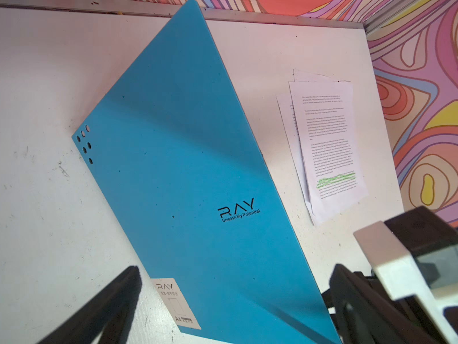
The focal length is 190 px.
Question: is the folder to the right of the robot's gripper? Yes or no?
Answer: no

Question: Thinking about the white label, would the folder need to go farther away from the camera or closer to the camera to end up in the same spot?
Answer: farther

Question: Could you check whether the white label is right or left of the gripper in this image?
Answer: left

